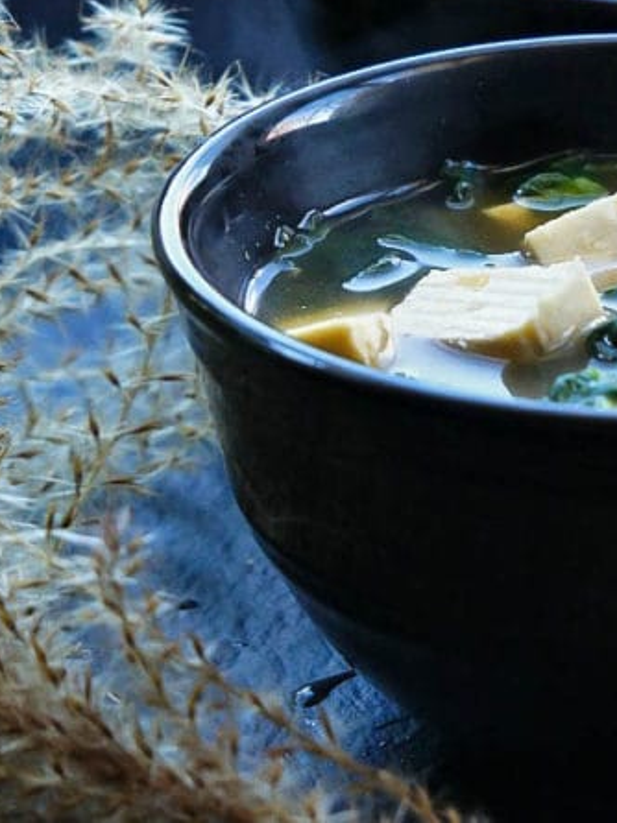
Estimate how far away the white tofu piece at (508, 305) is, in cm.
61.2
